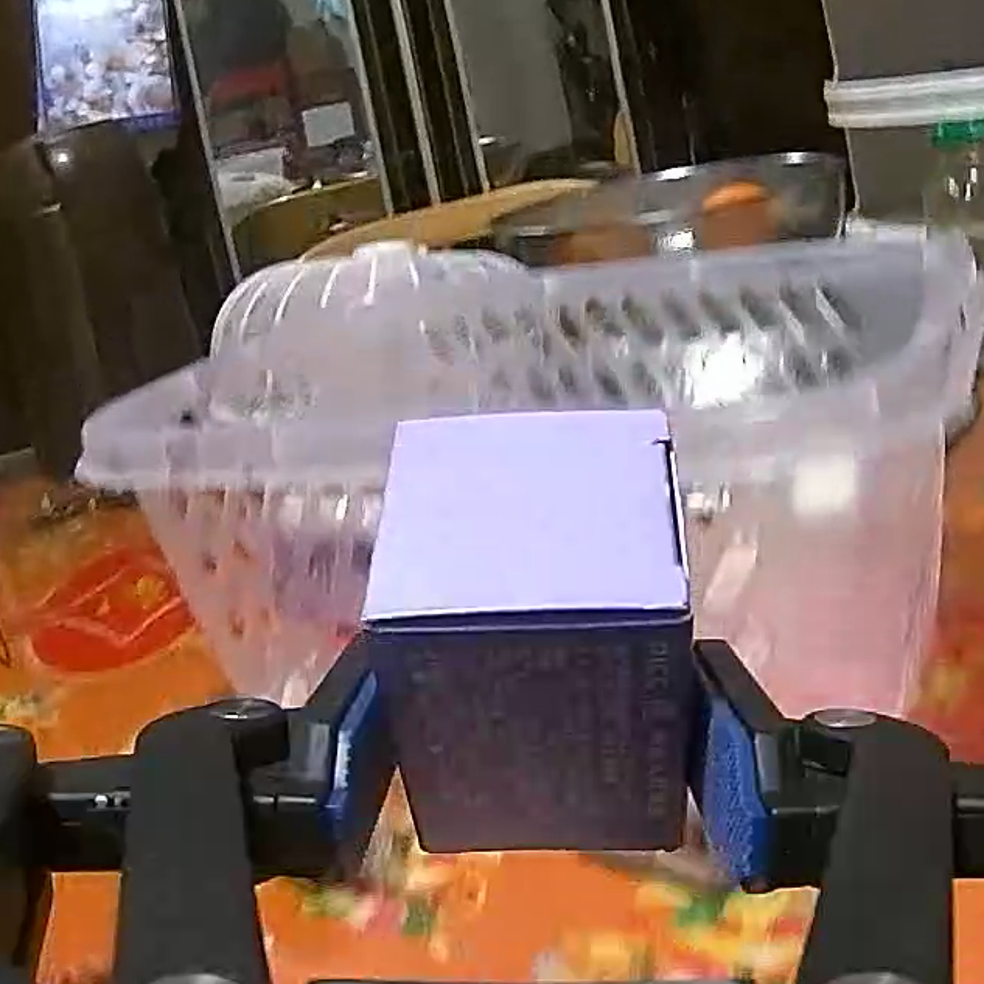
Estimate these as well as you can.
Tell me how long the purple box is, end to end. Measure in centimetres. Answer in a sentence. A ruler laid along the purple box would read about 5.2 cm.
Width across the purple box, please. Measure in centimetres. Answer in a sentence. From the image, the width of the purple box is estimated at 3.3 cm.
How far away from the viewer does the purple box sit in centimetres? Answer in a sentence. The distance from the camera to the purple box is 11.7 cm.
